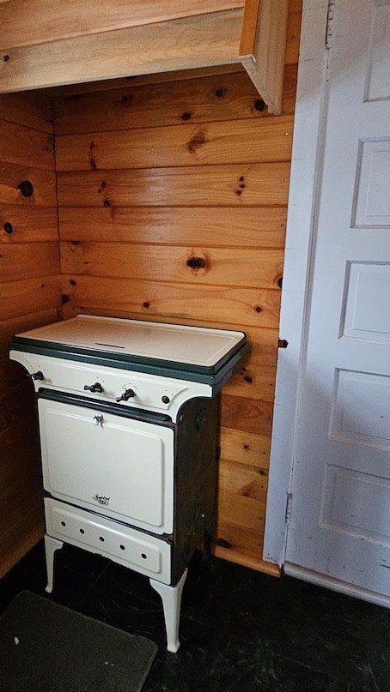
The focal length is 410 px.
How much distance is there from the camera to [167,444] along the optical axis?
1.17m

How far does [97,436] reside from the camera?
49.7 inches

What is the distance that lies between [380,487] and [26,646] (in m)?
1.27

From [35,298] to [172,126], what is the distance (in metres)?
0.82

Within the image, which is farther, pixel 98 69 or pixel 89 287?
pixel 89 287

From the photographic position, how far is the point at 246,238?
1371mm

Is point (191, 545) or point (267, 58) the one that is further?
point (191, 545)

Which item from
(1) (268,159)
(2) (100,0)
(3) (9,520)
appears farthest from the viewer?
(3) (9,520)

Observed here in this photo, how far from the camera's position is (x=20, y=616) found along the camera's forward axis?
1456mm

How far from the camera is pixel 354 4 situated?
3.68ft

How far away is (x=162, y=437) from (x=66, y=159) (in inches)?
45.1

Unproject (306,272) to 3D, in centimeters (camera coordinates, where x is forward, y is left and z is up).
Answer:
(133, -35, 24)

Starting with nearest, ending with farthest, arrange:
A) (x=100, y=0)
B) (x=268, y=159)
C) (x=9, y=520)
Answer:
(x=100, y=0), (x=268, y=159), (x=9, y=520)

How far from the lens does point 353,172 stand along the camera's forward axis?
1230mm

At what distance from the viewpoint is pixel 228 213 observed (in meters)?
1.37

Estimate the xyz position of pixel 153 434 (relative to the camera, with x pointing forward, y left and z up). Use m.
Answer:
(1.18, 0.12, -0.25)

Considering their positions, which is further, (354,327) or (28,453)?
(28,453)

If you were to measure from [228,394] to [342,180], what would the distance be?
0.81 meters

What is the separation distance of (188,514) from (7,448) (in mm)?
753

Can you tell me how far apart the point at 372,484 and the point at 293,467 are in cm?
26

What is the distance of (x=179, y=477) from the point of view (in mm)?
1220

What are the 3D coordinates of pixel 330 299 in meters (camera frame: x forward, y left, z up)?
(1.34, -0.43, 0.15)

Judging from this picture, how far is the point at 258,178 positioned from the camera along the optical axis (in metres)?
1.31
